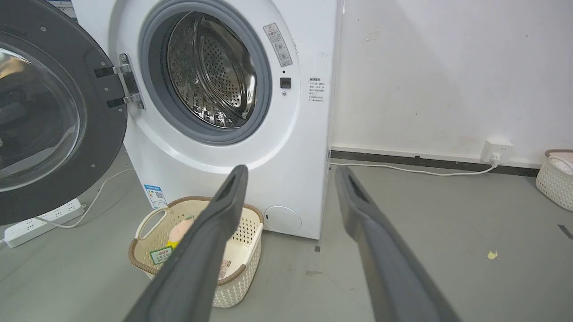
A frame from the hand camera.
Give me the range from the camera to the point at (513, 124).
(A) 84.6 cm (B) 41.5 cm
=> A
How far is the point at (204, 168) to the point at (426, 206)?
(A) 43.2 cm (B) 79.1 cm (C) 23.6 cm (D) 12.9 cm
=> B
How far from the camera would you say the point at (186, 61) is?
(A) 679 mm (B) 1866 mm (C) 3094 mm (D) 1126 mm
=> A
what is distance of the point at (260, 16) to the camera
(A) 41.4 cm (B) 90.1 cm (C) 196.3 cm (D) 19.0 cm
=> A
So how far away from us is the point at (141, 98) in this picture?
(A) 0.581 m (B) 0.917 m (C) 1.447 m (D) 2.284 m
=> A
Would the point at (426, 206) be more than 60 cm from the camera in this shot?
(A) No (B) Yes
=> B
